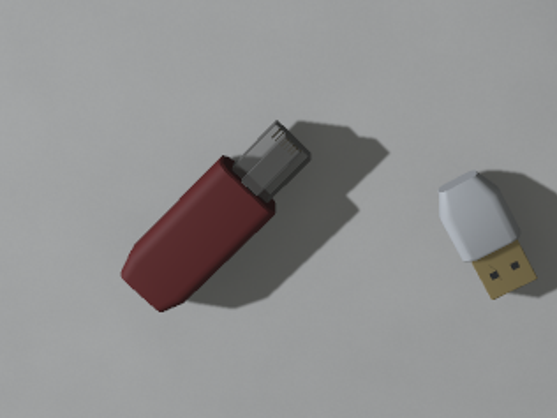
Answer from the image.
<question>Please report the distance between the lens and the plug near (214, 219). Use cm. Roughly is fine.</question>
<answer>23 centimeters</answer>
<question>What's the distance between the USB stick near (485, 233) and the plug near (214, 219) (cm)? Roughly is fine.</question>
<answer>6 centimeters</answer>
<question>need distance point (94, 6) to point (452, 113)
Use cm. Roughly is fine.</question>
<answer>9 centimeters</answer>
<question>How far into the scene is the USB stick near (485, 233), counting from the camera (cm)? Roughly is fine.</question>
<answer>23 centimeters</answer>
